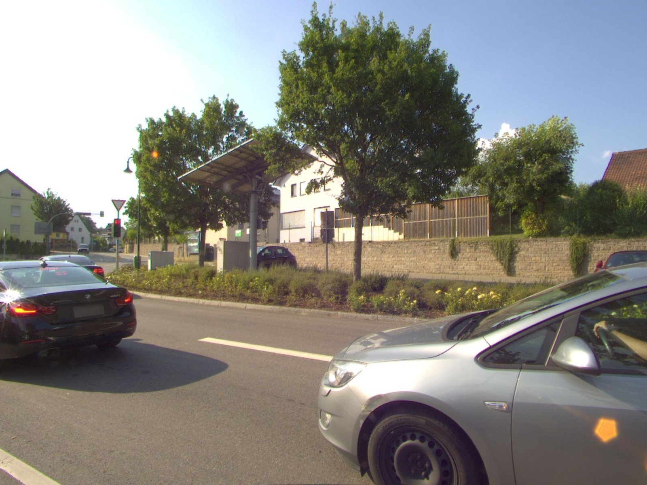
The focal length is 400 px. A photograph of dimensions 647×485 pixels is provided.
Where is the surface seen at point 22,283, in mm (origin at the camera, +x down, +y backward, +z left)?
(536, -5355, 4126)

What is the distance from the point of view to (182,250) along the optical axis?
4677 cm

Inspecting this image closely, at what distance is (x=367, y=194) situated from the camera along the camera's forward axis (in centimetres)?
1073

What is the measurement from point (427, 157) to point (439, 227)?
60.5 feet

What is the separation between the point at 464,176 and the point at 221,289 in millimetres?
7581

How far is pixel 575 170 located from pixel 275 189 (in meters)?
15.6

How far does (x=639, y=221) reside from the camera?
61.0 ft

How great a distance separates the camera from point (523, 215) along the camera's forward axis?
2253cm

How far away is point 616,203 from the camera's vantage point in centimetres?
1924

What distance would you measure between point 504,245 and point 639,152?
84.7 feet

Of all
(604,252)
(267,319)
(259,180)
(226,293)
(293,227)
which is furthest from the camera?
(293,227)

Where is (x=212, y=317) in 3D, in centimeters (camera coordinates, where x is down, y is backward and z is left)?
(169, -919, 259)

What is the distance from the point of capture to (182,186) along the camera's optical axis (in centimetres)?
1770

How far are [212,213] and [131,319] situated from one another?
43.7ft

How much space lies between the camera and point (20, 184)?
195ft

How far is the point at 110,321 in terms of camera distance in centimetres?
541

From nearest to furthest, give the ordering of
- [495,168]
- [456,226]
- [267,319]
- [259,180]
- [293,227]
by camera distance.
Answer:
[267,319], [259,180], [495,168], [456,226], [293,227]

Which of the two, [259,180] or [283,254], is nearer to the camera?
[259,180]

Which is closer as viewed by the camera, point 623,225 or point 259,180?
point 259,180

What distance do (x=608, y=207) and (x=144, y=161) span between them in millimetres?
21756

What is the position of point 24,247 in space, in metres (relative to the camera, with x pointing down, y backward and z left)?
(0.66, -48.65, 37.30)

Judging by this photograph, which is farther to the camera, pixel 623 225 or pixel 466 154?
pixel 623 225

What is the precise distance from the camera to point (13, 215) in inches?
2309
